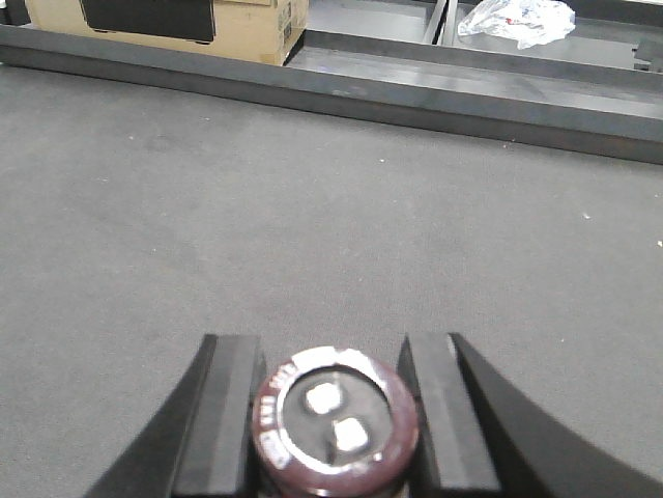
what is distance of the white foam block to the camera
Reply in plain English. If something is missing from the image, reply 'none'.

none

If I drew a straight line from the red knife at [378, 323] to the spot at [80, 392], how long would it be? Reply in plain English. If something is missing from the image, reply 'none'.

none

How distant is the crumpled plastic bag at [517, 19] from the spot at [262, 71]? Reply in plain English. If something is missing from the image, reply 'none'.

Straight-line distance, the spot at [262, 71] to the crumpled plastic bag at [517, 19]: 877 millimeters.

Please tell me the depth of the spot at [379, 46] as seen from the camera. Reply in plain English.

From the viewpoint of this photo, the spot at [379, 46] is 1117 millimeters away.

Looking at this photo, what's the depth of the spot at [571, 343]? Reply in plain English.

From the look of it, the spot at [571, 343] is 564 millimeters from the camera.

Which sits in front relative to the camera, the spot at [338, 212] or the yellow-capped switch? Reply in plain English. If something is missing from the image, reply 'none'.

none

